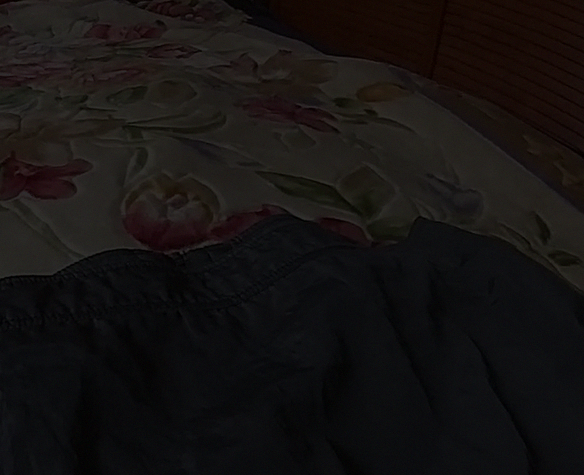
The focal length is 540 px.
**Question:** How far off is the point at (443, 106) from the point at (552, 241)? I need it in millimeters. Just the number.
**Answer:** 298

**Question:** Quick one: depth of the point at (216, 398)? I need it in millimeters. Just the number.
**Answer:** 235

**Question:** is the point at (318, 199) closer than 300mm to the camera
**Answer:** No.

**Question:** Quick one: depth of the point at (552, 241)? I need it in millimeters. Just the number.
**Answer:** 569

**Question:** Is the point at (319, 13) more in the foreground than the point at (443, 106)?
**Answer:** No.

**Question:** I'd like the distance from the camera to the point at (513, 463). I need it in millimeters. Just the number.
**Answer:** 220

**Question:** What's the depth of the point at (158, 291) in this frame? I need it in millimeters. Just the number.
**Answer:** 299

